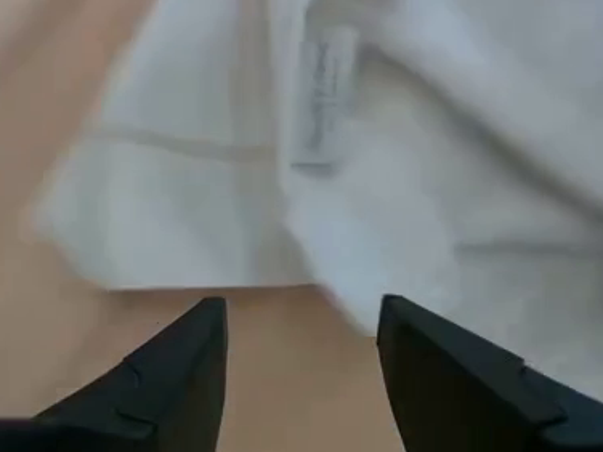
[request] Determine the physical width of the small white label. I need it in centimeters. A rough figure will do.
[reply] Maybe 2 cm.
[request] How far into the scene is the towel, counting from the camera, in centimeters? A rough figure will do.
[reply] I'd estimate 20 cm.
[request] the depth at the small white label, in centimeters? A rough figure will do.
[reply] It's roughly 20 cm from the lens.
